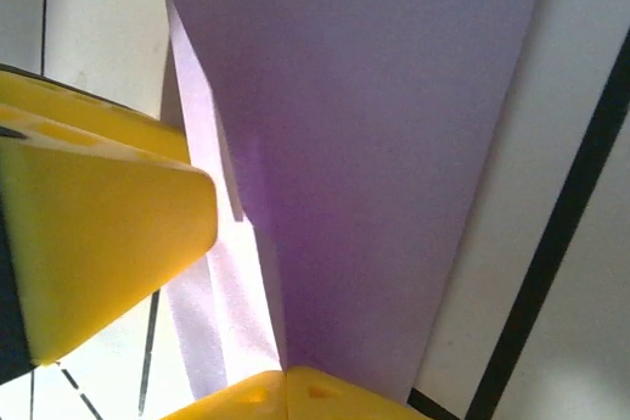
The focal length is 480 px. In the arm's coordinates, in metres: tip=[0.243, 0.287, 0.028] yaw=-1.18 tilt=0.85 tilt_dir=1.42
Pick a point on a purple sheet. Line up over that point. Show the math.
Purple sheet: at (356, 45)
Where the gripper would land: (337, 371)
Error right in the image ≈ 0.008 m
Error up in the image ≈ 0.067 m
Image right, in the arm's axes = (cos(yaw), sin(yaw)) = (cos(-1.18), sin(-1.18)) = (0.381, -0.925)
Image up, in the arm's axes = (-sin(yaw), cos(yaw)) = (0.925, 0.381)
Move = error right × image right + error up × image up = 0.008 × (0.381, -0.925) + 0.067 × (0.925, 0.381) = (0.065, 0.018) m
Target = tip + move = (0.243, 0.287) + (0.065, 0.018) = (0.308, 0.305) m
Distance to move = √(0.065² + 0.018²) = 0.067 m
Lined up before moving (within 0.02 m)? 0.067 ≥ 0.02, so no
